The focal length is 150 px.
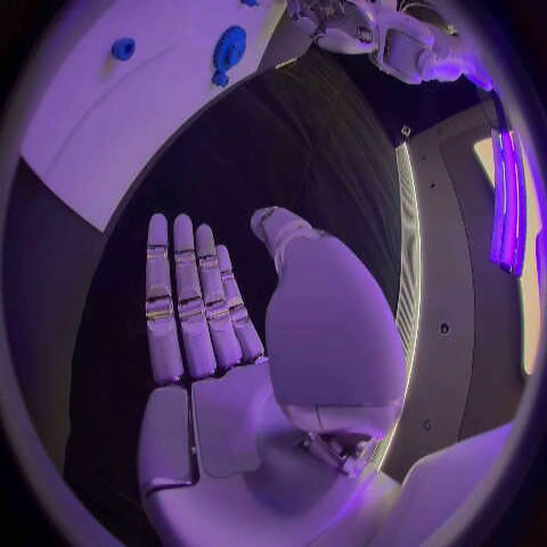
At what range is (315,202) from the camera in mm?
781

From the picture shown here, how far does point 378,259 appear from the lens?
0.98 metres

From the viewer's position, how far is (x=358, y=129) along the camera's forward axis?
1.11m

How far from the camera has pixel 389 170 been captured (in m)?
1.28

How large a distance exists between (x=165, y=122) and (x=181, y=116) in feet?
0.11

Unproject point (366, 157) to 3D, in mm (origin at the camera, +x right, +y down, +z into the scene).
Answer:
(882, -846, 1084)

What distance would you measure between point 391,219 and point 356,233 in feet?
2.18

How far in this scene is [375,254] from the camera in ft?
3.17

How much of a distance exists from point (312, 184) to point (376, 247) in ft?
2.11

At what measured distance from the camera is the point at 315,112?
876mm

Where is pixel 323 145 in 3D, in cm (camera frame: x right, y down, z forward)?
(35.8, -69.0, 85.7)

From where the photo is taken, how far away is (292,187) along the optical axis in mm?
723

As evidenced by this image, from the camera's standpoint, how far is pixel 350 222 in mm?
885

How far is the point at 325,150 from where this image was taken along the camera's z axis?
85.9 centimetres

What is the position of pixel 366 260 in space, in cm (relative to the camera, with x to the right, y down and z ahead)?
(65.2, -7.1, 91.4)

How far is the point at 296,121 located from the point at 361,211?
0.66 metres

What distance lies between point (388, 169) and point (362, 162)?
0.60 m
